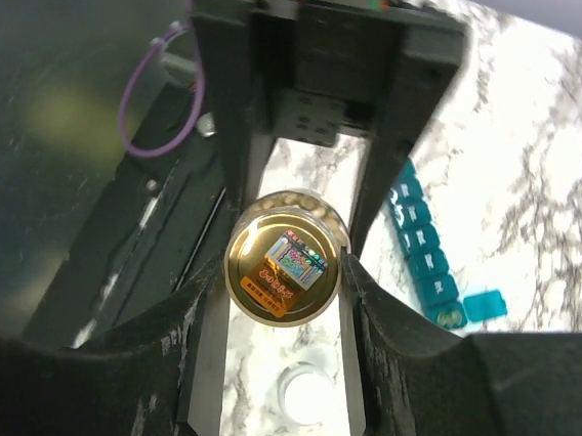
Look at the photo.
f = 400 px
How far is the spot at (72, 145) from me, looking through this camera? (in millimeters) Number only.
484
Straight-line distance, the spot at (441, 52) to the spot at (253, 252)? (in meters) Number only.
0.091
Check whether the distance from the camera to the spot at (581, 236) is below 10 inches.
no
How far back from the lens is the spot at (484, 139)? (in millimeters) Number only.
505
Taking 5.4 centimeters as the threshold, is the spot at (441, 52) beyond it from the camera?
yes
